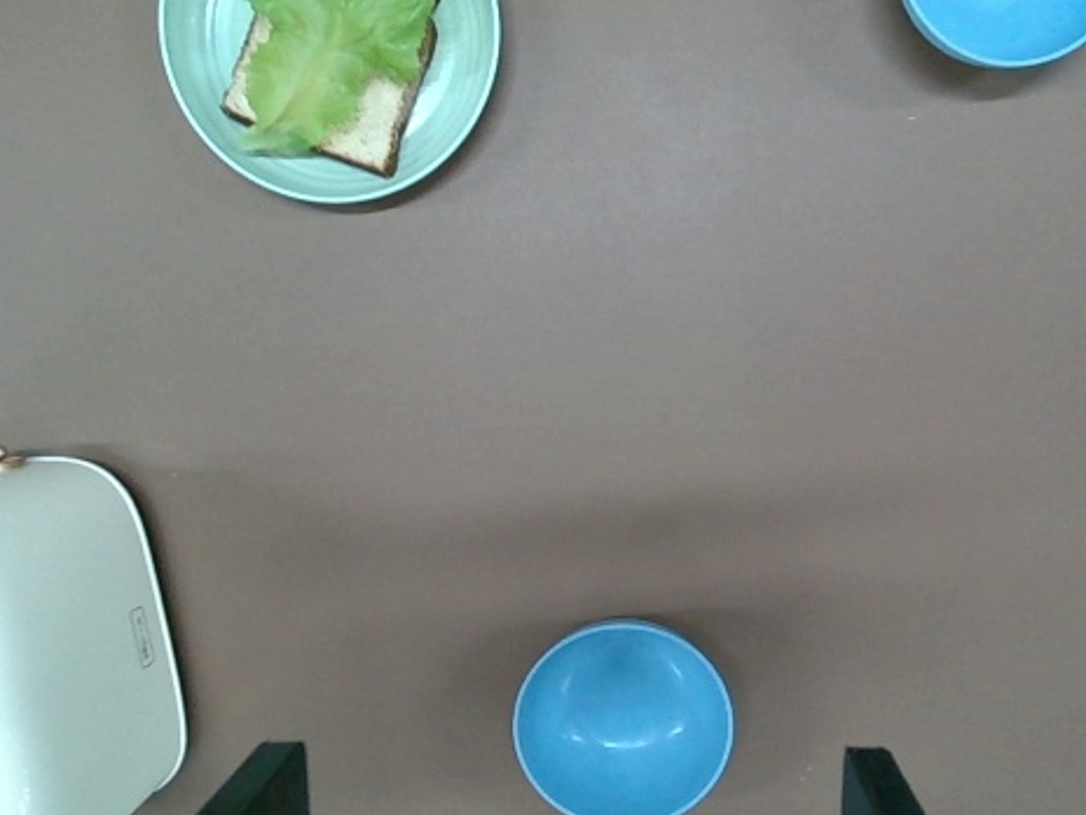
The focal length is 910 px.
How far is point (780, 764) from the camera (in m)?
0.612
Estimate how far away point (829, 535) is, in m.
0.591
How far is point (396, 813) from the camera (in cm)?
61.8
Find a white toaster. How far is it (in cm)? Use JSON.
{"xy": [33, 717], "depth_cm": 45.4}
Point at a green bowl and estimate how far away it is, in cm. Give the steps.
Position in the image: (204, 17)
Edges: (160, 28), (499, 28)
Span in the image = 499 - 160 = 339 px
Physical span ≈ 19.9 cm
Depth = focal length · physical span / span in the image = 910 · 19.9 / 339 = 53.4 cm
